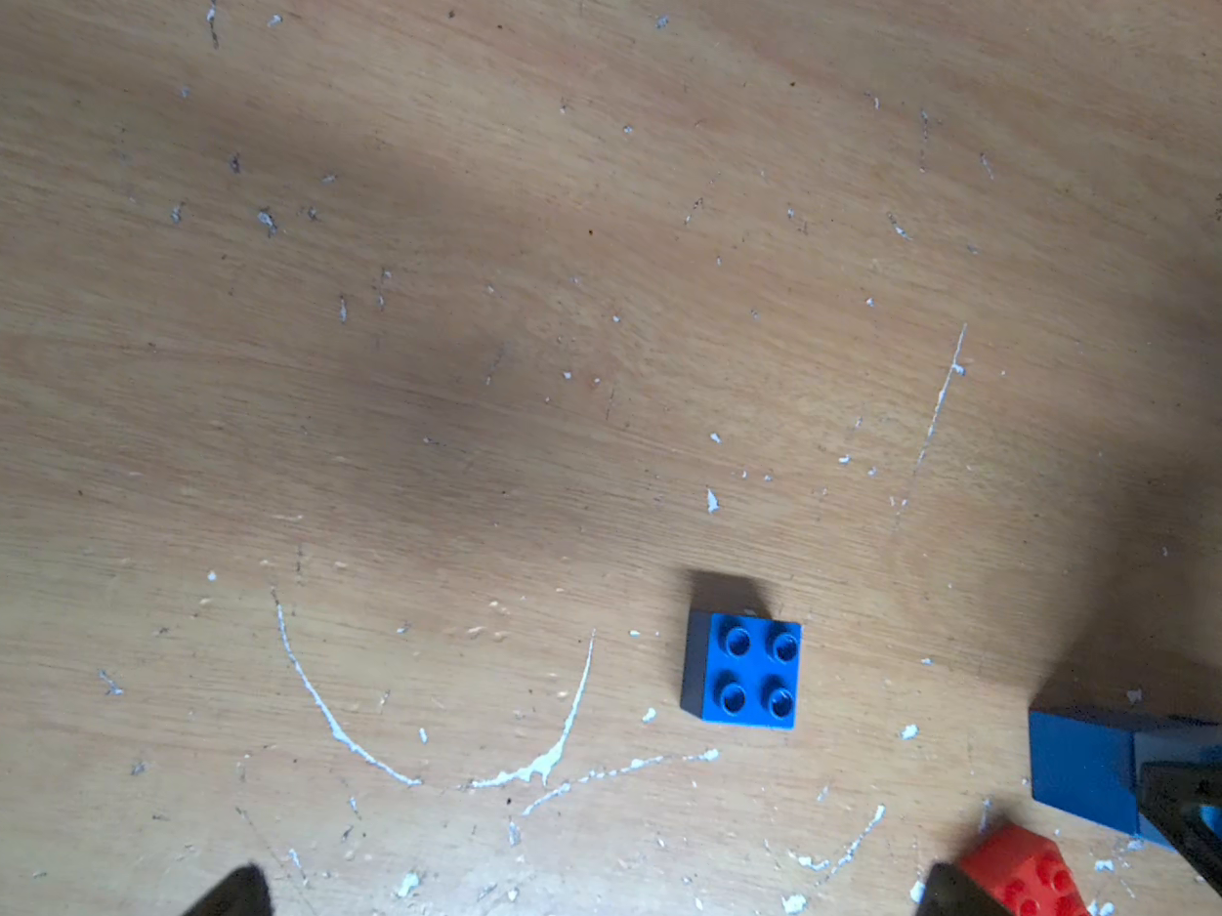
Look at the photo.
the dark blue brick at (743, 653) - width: 1.4 inches
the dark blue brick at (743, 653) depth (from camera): 8.2 inches
